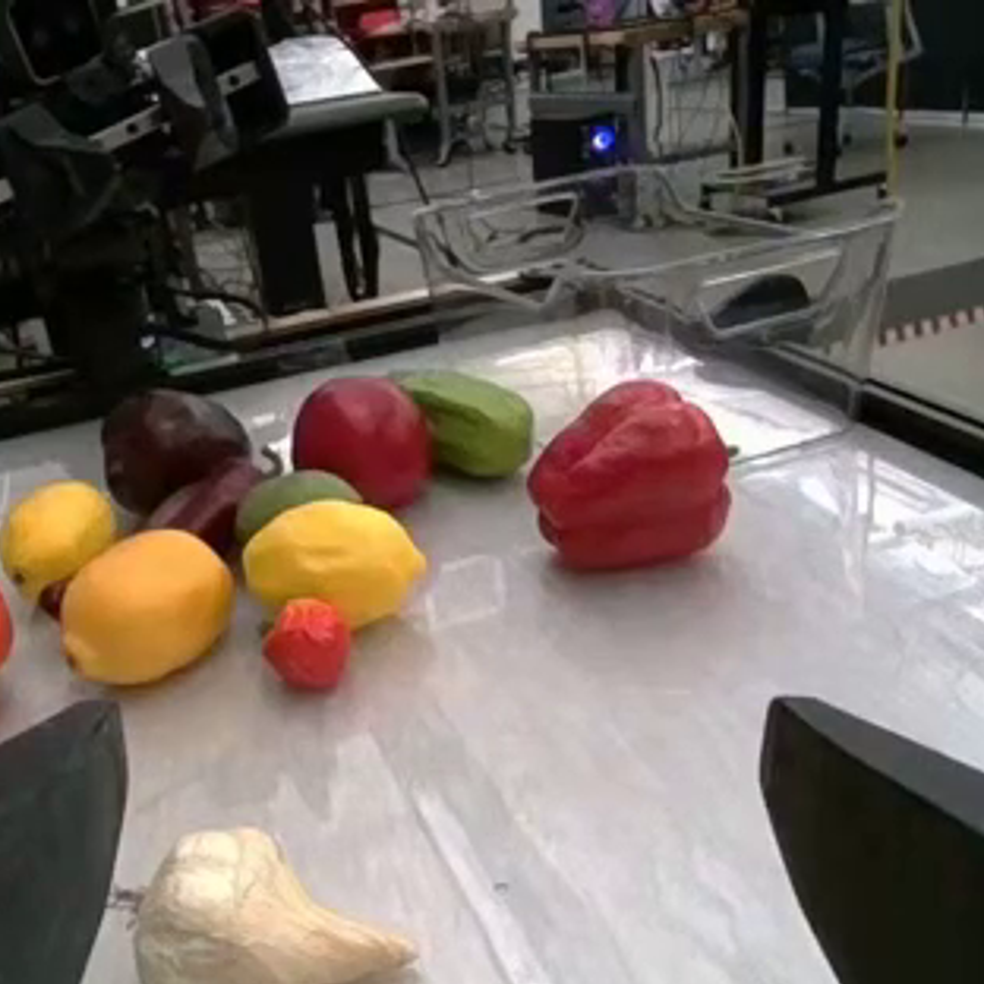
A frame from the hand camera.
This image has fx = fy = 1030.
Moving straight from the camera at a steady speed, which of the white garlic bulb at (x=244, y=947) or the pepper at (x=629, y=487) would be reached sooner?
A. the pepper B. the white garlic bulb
B. the white garlic bulb
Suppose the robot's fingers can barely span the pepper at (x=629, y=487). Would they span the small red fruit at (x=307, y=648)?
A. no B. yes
B. yes
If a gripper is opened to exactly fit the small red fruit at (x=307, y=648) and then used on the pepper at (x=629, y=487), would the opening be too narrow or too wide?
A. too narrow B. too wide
A. too narrow
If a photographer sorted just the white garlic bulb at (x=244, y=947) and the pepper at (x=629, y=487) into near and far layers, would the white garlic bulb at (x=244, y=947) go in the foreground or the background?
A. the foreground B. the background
A. the foreground
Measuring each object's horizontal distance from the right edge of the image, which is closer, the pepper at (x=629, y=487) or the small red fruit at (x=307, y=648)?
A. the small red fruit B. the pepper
B. the pepper
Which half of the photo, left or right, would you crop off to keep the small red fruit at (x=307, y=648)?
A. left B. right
B. right
